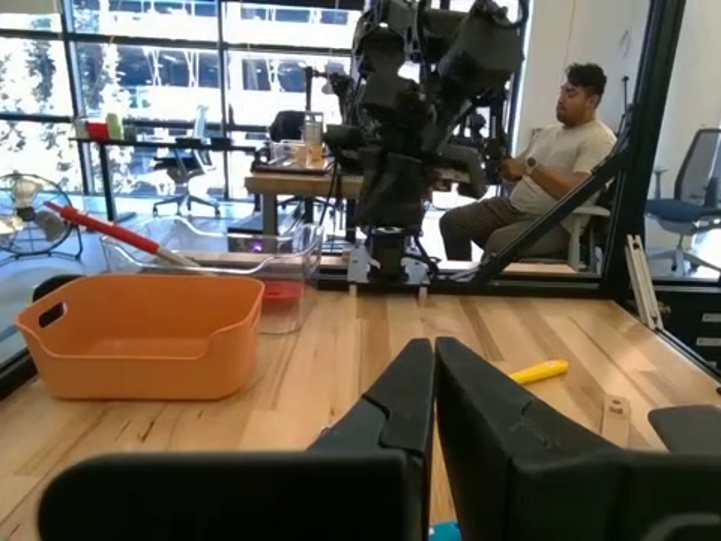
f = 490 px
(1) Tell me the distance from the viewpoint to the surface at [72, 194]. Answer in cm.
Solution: 399.1 centimetres
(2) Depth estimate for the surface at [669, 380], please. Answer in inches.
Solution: 20.2 inches
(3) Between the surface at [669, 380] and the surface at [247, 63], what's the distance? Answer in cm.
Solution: 394.1 centimetres
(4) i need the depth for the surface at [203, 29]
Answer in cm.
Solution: 379.4 centimetres
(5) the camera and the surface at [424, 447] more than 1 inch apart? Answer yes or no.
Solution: yes
